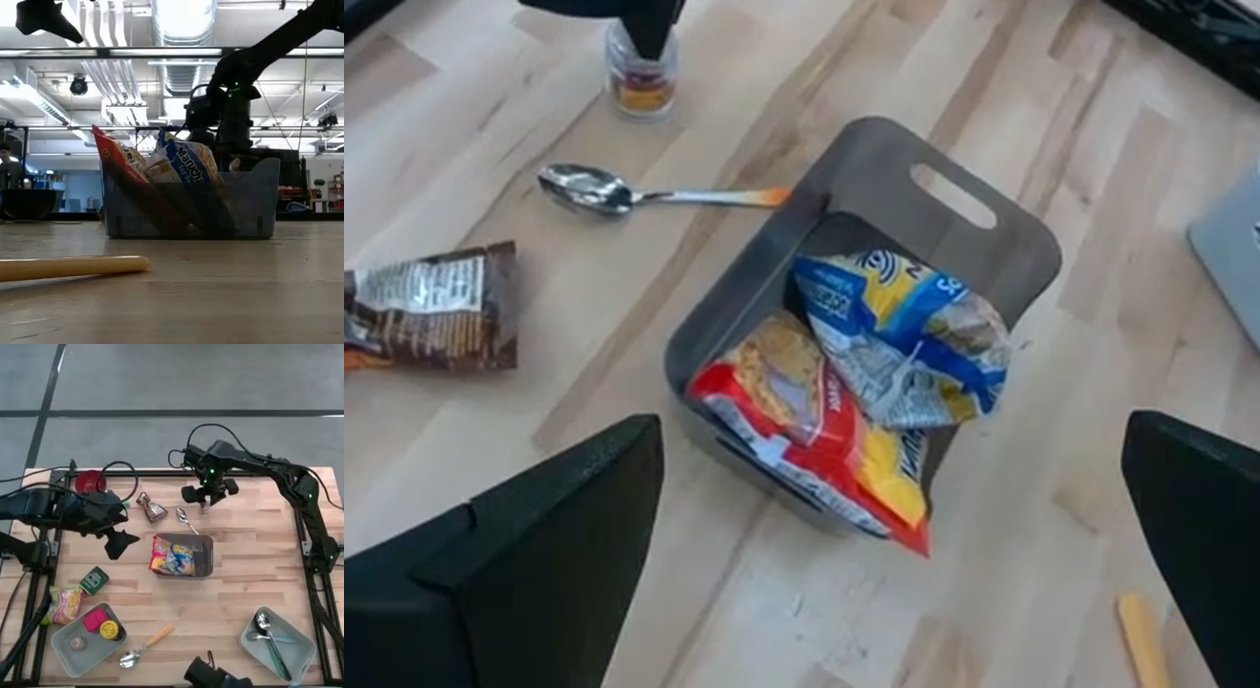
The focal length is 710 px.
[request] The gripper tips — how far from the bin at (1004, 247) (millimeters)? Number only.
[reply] 314
